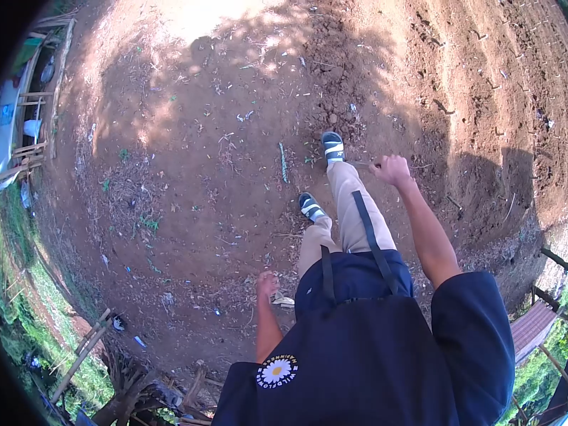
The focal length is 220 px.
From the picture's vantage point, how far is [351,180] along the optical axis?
0.650 m

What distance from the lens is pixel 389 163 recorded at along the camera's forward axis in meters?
0.518

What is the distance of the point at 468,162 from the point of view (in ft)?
3.801

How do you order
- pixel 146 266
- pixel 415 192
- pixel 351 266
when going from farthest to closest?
pixel 146 266 > pixel 351 266 > pixel 415 192

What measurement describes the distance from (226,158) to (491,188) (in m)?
1.951

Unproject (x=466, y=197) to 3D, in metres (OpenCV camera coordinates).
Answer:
(1.340, -0.118, 1.186)

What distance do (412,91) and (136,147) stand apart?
200.8 cm

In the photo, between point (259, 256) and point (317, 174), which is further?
point (259, 256)

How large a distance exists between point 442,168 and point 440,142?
17.8 cm

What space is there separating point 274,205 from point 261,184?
163mm

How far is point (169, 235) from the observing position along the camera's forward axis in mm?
1464

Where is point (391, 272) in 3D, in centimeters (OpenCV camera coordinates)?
(25.2, 14.4, 45.9)

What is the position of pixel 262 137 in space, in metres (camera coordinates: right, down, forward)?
(-0.139, -0.465, 1.297)

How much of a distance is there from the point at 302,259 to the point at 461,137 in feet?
4.864

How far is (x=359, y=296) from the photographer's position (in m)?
0.434

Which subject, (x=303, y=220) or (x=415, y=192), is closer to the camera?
(x=415, y=192)

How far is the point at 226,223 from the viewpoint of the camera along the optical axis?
1461 mm

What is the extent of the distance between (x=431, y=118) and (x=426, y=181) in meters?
0.428

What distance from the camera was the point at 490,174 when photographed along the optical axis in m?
1.057

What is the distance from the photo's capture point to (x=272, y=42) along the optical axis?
112.6 cm

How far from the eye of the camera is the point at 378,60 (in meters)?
1.061

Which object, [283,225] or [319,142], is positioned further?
[283,225]

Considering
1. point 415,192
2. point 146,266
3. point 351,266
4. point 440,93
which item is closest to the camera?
point 415,192
